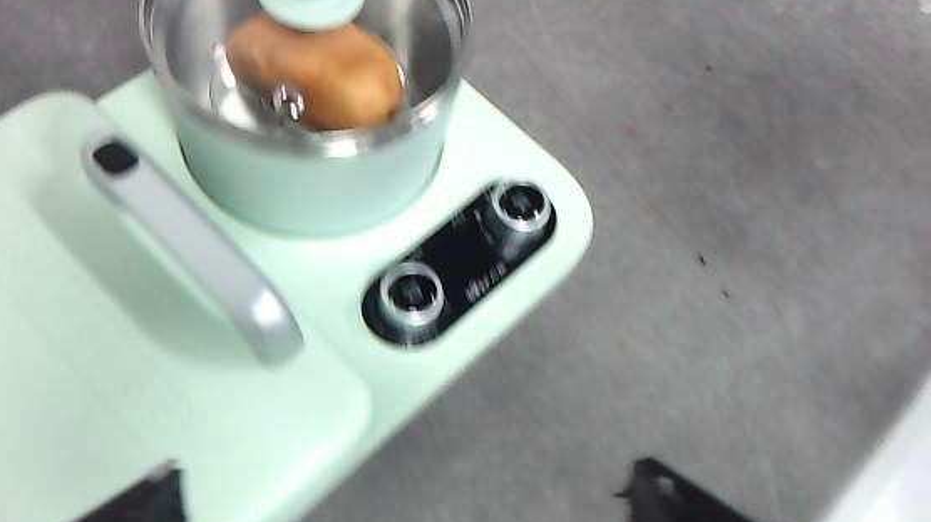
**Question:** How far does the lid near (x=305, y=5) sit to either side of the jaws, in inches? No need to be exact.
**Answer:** left by 2in

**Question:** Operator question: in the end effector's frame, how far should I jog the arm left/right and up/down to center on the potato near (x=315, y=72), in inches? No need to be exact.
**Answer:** left by 2in and up by 2in

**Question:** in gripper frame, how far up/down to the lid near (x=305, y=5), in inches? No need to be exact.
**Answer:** up by 3in

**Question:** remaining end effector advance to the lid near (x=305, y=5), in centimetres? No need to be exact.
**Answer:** 27cm

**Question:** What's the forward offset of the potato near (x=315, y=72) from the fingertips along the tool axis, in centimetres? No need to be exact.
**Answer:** 29cm

